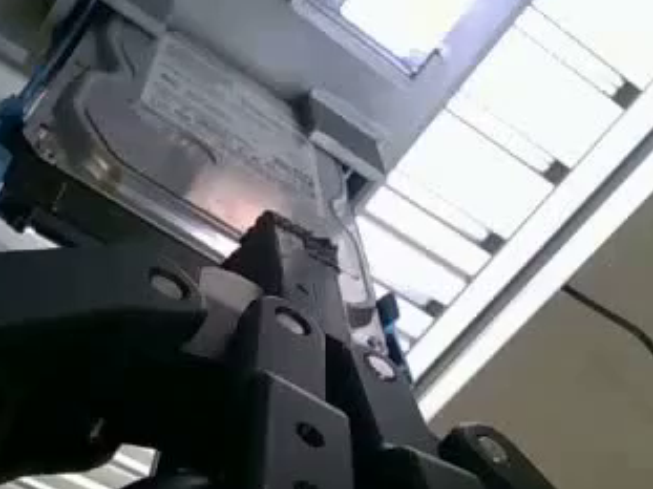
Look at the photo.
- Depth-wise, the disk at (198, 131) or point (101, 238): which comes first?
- point (101, 238)
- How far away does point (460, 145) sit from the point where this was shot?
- about 345 mm
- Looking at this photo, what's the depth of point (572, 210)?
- about 365 mm
